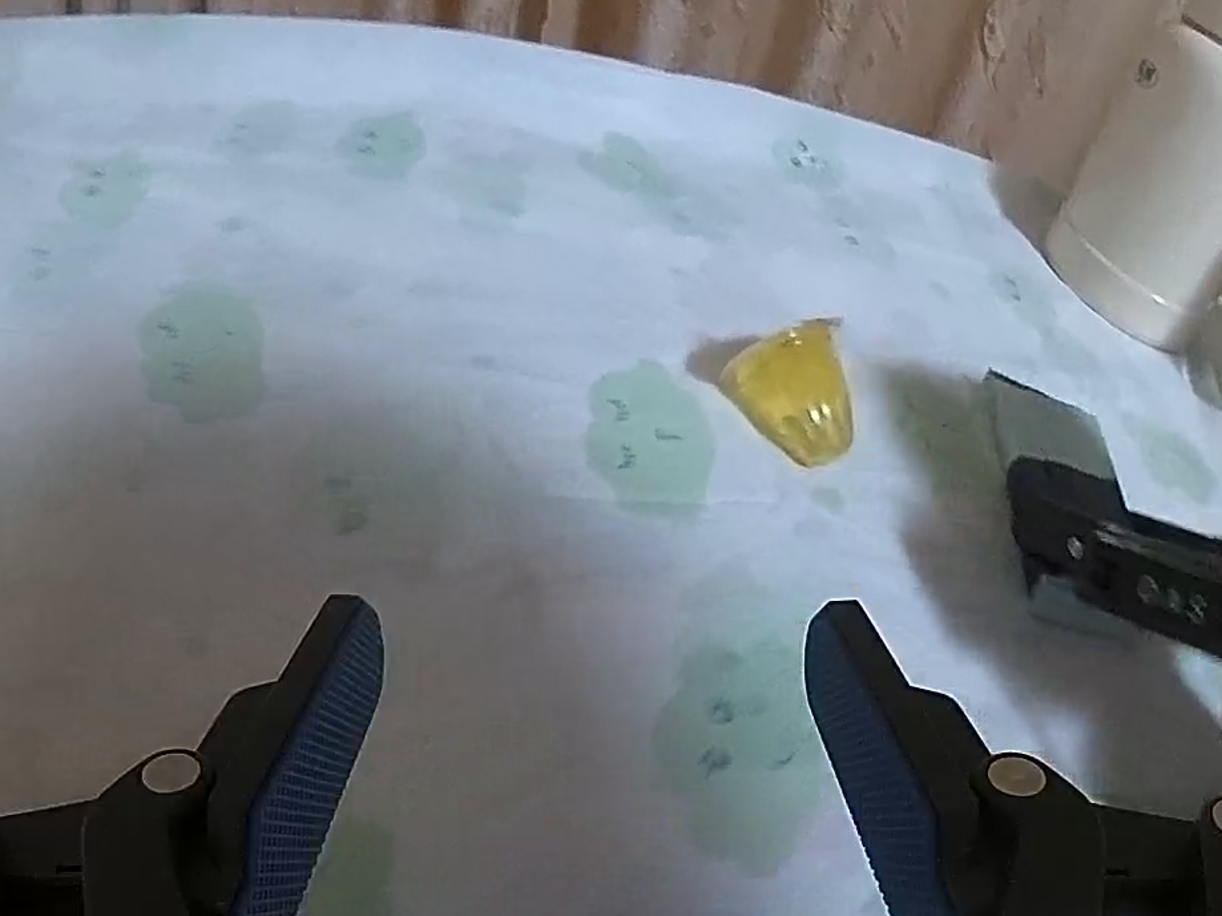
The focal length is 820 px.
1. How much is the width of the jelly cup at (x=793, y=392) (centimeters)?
Around 3.9 centimeters, I'd say.
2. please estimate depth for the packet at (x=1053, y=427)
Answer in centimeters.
The packet at (x=1053, y=427) sits about 31.4 centimeters away.
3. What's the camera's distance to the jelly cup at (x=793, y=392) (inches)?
Around 10.8 inches.
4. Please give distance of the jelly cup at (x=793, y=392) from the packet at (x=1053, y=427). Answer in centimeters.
~13.8 centimeters
